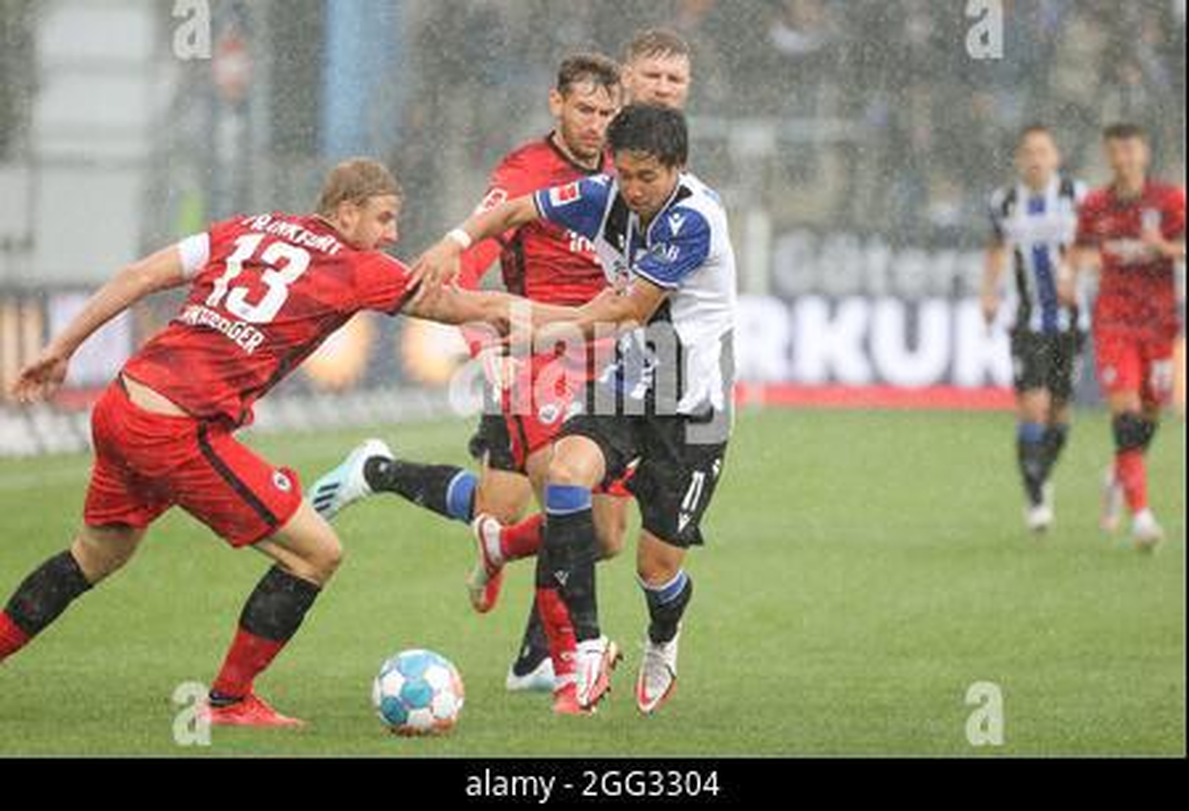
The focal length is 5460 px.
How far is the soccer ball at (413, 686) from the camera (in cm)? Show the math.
Opposite edges: (371, 691), (465, 691)
Real size ≈ 28.1 cm
Size in pixels = 465 - 371 = 94 px
Distance = focal length · real size / size in pixels = 5460 · 28.1 / 94 = 1632.2 cm
